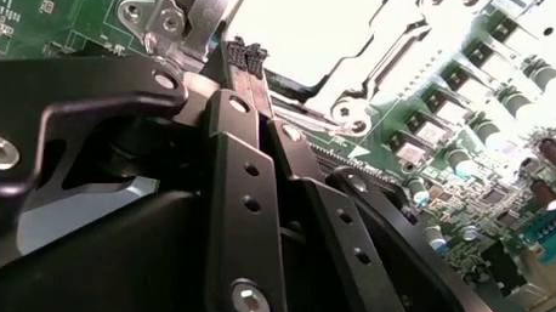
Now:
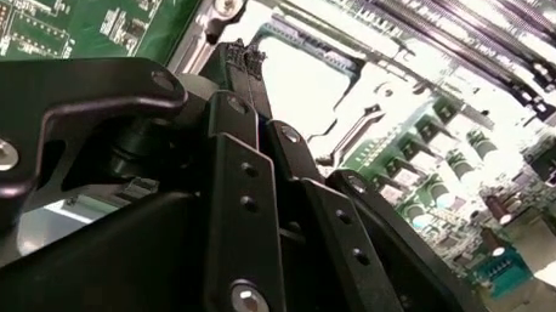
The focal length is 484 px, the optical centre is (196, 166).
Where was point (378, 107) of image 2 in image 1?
[422, 21]
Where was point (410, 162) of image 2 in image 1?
[457, 92]
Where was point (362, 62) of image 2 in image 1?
out of view
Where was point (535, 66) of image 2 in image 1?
out of view
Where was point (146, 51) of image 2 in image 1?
out of view
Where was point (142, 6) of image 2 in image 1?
out of view
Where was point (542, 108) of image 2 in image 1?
out of view
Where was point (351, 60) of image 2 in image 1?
out of view
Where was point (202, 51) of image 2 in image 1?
out of view
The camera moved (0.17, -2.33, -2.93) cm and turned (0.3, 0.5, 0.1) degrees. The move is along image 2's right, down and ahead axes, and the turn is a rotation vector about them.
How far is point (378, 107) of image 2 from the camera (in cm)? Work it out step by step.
Match in image 1: (422, 21)
Lens distortion: small
Corrected for the turn = (422, 21) rotated by (-0.3, -0.5, -0.1) degrees = (416, 24)
Shift in y = 24 − 107 = -83 px
Pixels from centre = 24 − 166 = -142 px
Depth = (focal length × move down − pixels from centre × move ahead) ÷ shift = (484 × (-2.33) − (-142) × (-2.93)) ÷ (-83) = (-1127.72 − 416.06) ÷ (-83) = -1543.78 ÷ (-83) = 18.6 cm
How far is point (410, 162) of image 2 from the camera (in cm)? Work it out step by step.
Match in image 1: (457, 92)
Lens distortion: small
Corrected for the turn = (457, 92) rotated by (-0.3, -0.5, -0.1) degrees = (451, 94)
Shift in y = 94 − 162 = -68 px
Pixels from centre = 94 − 166 = -72 px
Depth = (focal length × move down − pixels from centre × move ahead) ÷ shift = (484 × (-2.33) − (-72) × (-2.93)) ÷ (-68) = (-1127.72 − 210.96) ÷ (-68) = -1338.68 ÷ (-68) = 19.7 cm
